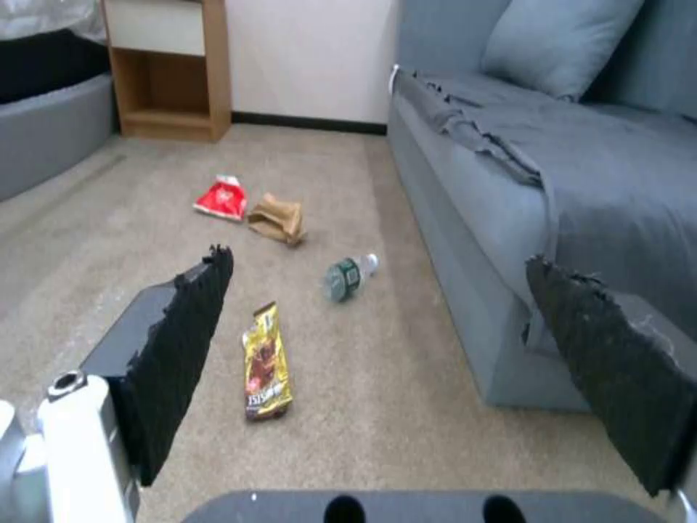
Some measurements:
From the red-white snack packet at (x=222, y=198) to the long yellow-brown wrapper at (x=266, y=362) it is 551 mm.
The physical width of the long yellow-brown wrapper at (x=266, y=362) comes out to 77 mm.
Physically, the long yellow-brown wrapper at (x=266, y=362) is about 199 mm in length.
